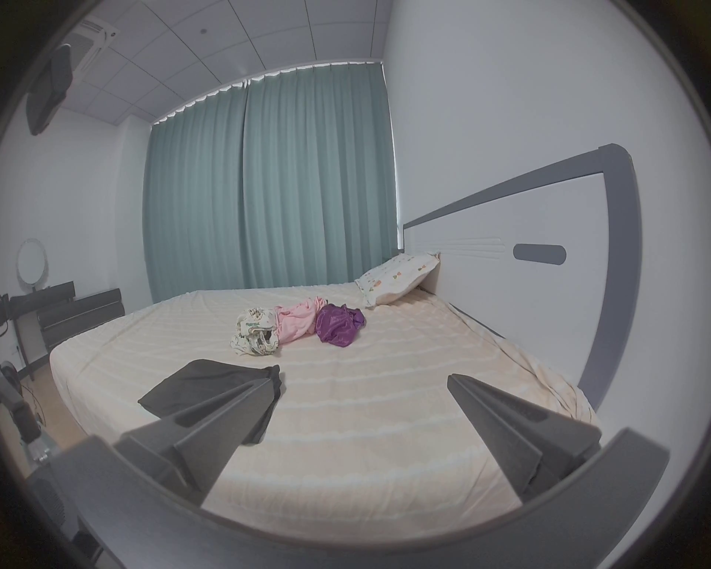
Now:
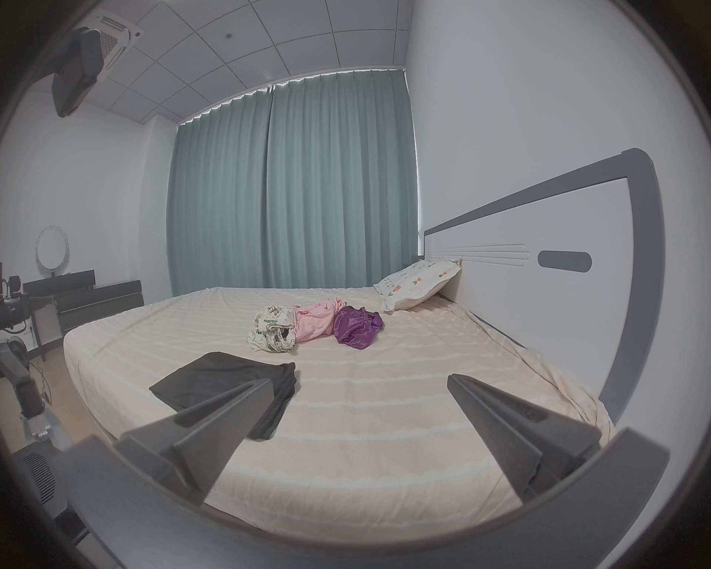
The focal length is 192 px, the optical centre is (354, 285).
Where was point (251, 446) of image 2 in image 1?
[242, 451]
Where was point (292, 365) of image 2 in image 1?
[277, 367]
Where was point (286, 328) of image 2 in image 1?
[268, 330]
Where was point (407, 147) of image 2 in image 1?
[385, 141]
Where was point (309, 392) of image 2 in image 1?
[295, 394]
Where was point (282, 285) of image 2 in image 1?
[263, 284]
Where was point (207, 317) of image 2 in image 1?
[189, 323]
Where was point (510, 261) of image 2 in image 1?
[487, 254]
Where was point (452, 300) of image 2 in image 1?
[432, 292]
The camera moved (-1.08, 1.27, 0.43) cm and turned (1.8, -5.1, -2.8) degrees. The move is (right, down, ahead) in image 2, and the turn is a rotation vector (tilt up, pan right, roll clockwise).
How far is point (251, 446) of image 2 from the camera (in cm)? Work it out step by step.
Match in image 1: (242, 451)
Lens distortion: too large to triangulate
Estimated depth ≈ 21.9 cm
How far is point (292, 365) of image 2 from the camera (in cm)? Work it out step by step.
Match in image 1: (277, 367)
Lens distortion: too large to triangulate
Estimated depth ≈ 42.2 cm
